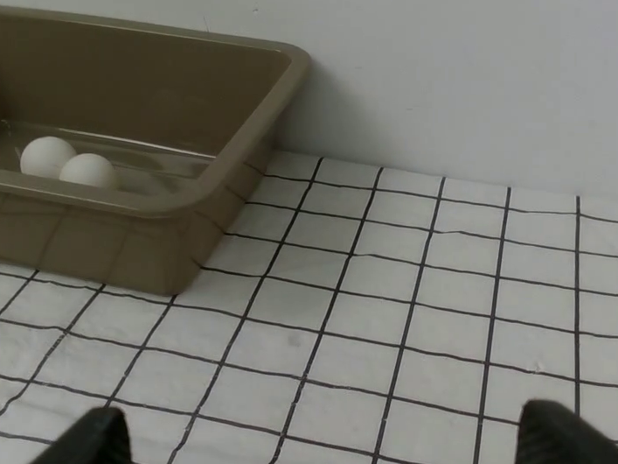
Input: From where this photo was taken, how far away is point (586,200) (millimetres)?
Output: 617
Input: Which has the larger depth value, point (69,11) or point (190,437)?
Output: point (69,11)
Input: the depth at point (514,46) (millimetres)?
Output: 568
Input: how far point (190,437) from point (285,286)
Measure in millimetres.
Output: 140
Input: Guess how far point (464,13) is from the lens. Measure in millimetres.
Output: 563
